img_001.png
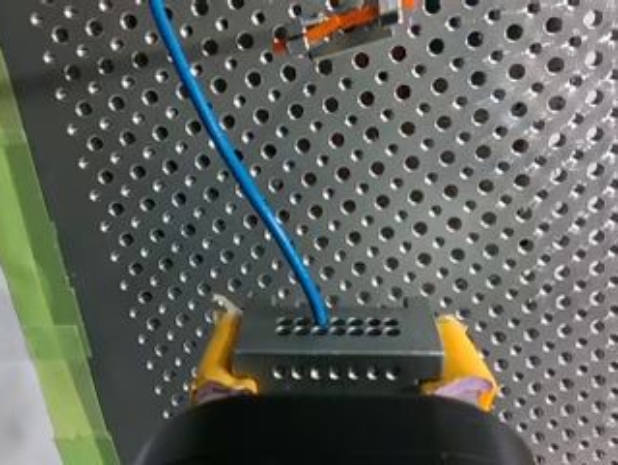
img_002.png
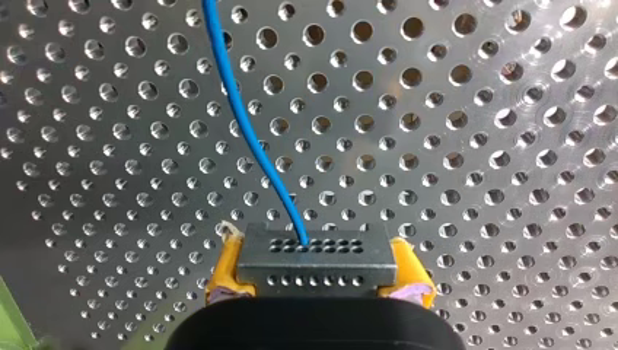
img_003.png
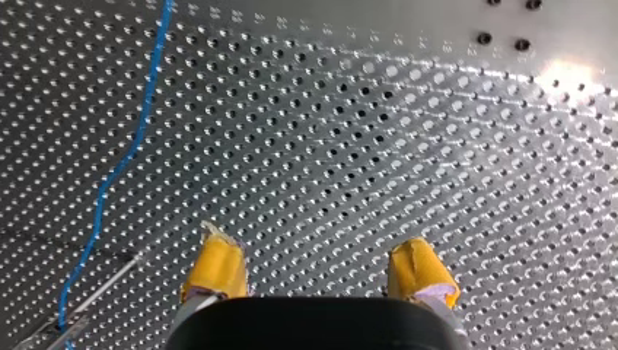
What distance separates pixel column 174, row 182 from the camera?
17.3 inches
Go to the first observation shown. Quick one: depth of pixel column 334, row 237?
13.4 inches
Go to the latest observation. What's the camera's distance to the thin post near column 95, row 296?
16.2 inches
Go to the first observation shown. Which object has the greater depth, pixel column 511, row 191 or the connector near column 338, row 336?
Pixel column 511, row 191
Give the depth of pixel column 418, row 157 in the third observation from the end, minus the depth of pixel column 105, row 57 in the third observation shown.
-3.3 inches
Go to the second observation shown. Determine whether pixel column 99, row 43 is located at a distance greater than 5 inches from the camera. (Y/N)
Y
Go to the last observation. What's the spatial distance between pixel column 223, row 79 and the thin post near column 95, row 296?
9.2 inches
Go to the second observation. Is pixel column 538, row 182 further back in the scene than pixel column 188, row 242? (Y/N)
N
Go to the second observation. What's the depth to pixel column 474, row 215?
8.6 inches
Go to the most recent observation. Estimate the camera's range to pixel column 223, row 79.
15.6 inches
